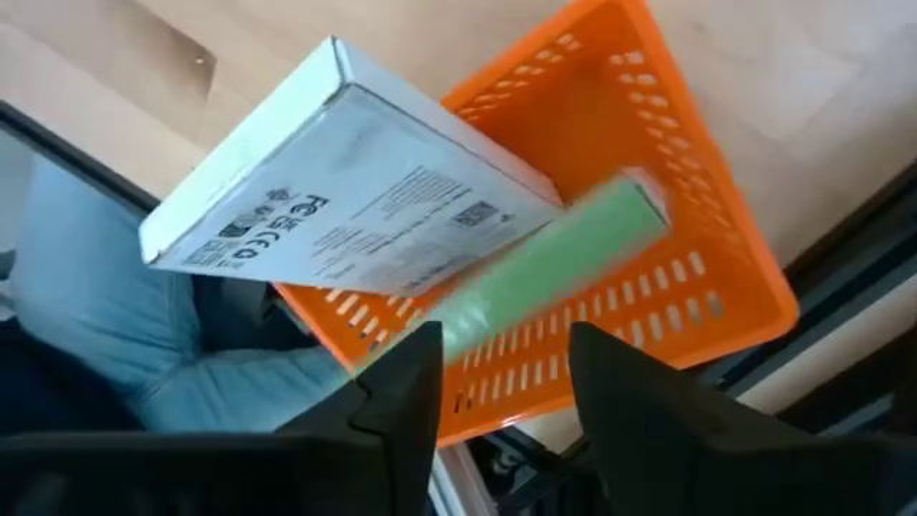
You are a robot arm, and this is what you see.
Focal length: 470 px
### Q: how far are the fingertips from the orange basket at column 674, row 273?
Measured from the fingertips, the orange basket at column 674, row 273 is 10.0 centimeters away.

